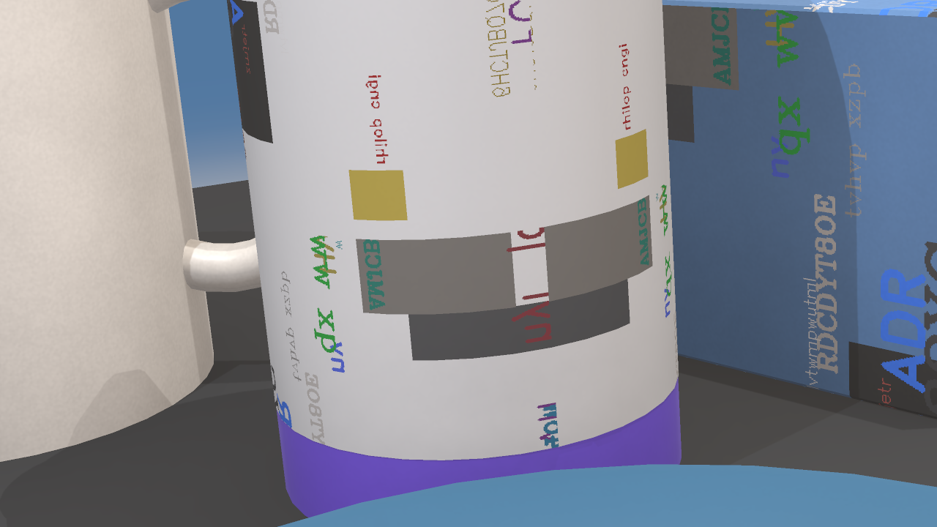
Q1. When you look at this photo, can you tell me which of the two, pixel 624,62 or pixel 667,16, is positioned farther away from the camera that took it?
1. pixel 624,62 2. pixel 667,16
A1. 2.

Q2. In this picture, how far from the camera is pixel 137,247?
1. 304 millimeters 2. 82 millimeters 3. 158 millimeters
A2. 1.

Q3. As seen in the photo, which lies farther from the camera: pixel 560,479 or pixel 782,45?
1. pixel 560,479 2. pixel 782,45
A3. 2.

